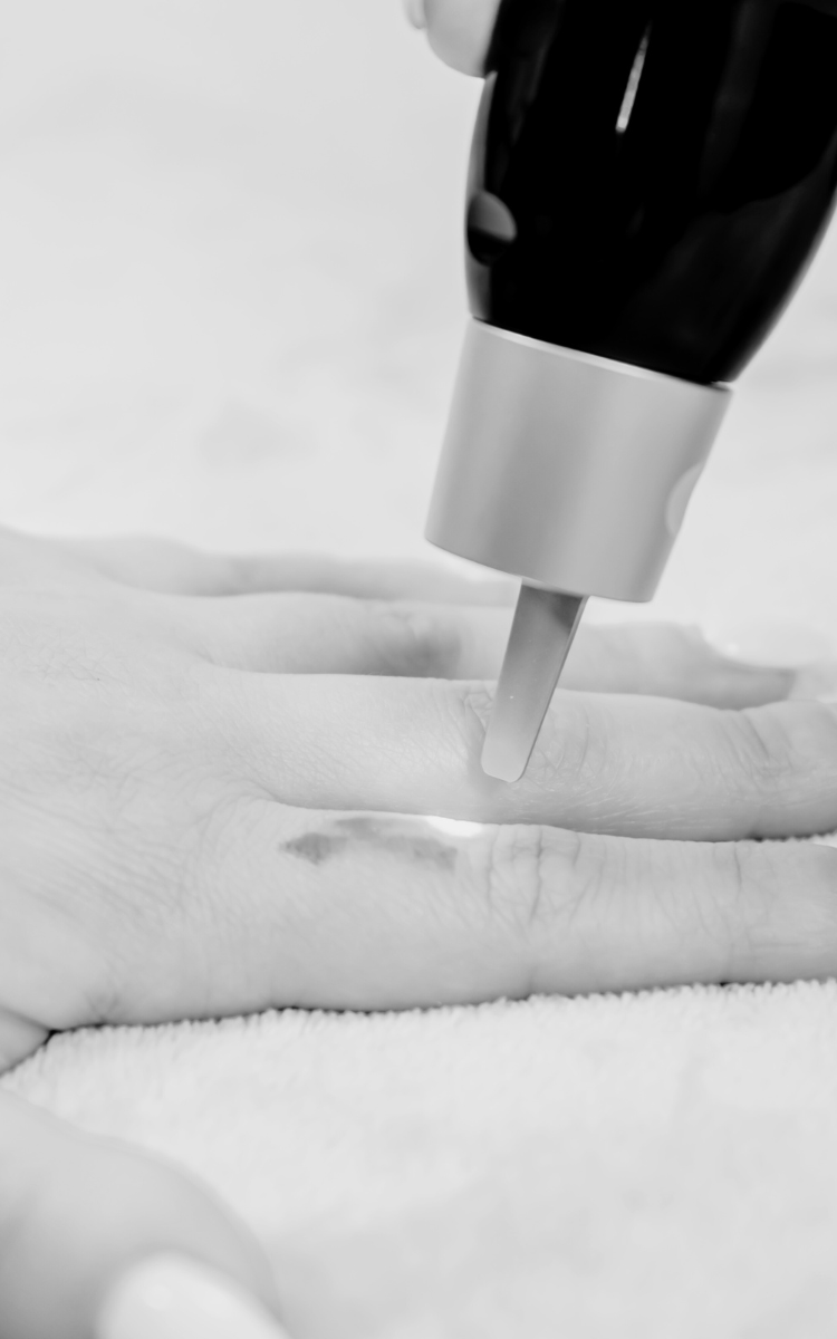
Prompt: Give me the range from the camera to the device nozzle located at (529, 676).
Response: Looks like 21.9 centimetres.

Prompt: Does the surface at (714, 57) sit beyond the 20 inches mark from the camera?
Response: no

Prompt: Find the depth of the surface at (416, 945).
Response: I'd estimate 24.6 centimetres.

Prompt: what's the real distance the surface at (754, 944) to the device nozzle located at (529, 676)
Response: They're about 5.6 centimetres apart.

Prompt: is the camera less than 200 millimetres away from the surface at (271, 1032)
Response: no

